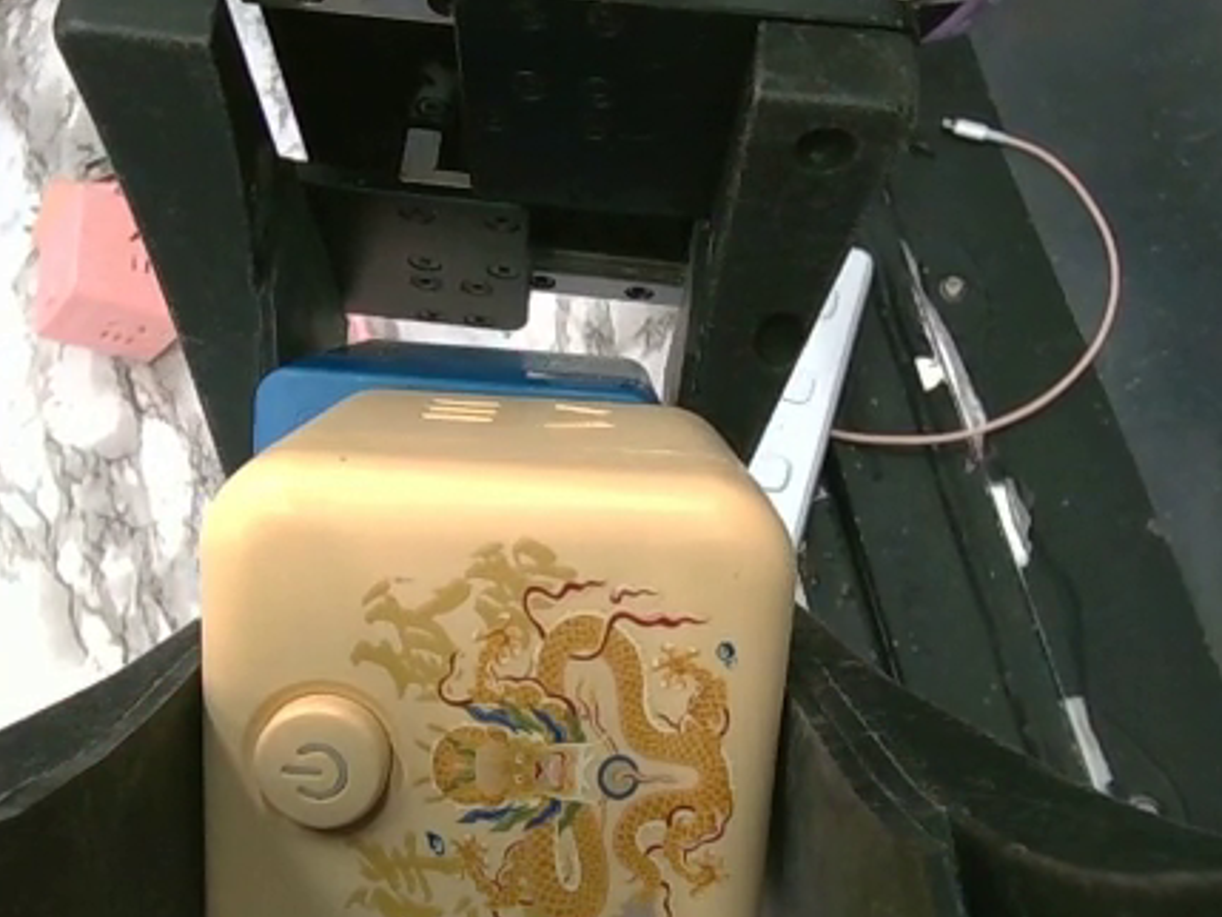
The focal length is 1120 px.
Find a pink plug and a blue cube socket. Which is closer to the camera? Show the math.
Pink plug: pixel (95, 283), depth ≈ 51.7 cm
Blue cube socket: pixel (300, 391), depth ≈ 15.9 cm
Compare the depths: 15.9 < 51.7
Answer: blue cube socket
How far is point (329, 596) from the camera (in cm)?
10.3
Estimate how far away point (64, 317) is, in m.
0.529
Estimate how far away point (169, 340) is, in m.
0.562
